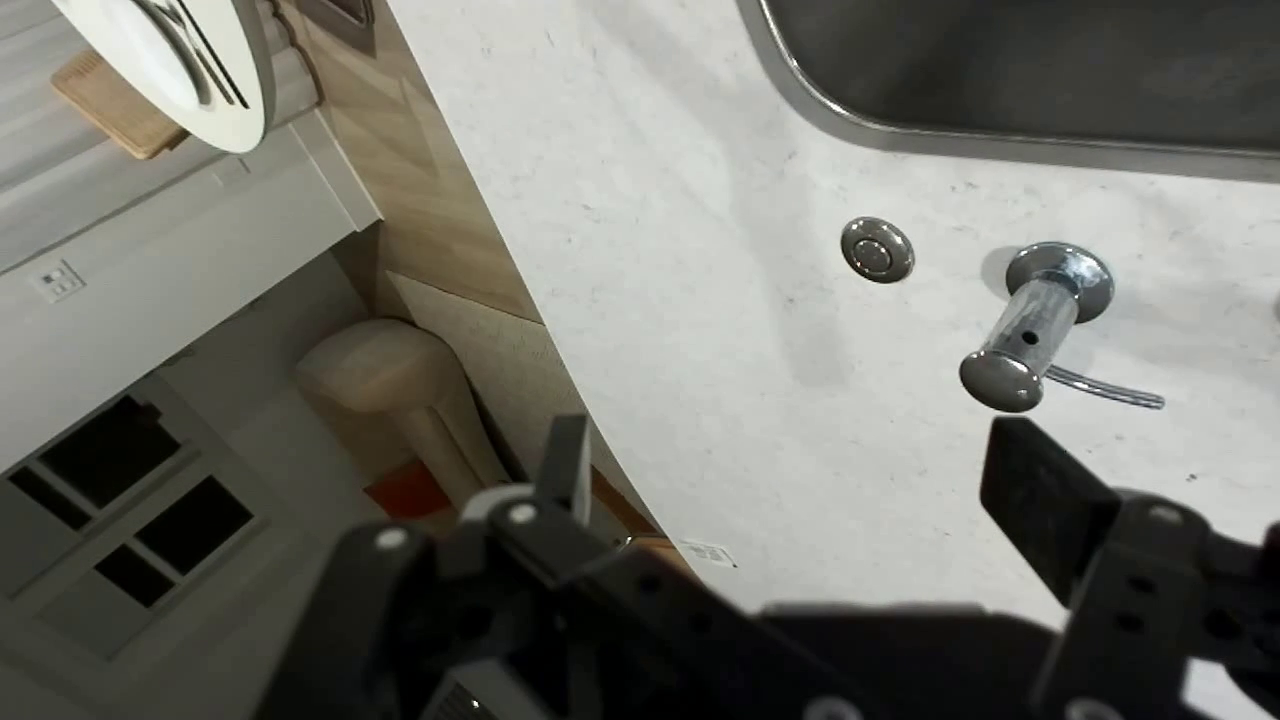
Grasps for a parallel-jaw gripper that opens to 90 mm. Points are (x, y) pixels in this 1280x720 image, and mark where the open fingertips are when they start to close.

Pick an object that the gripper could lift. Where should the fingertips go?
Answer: [[964, 337], [1087, 347]]

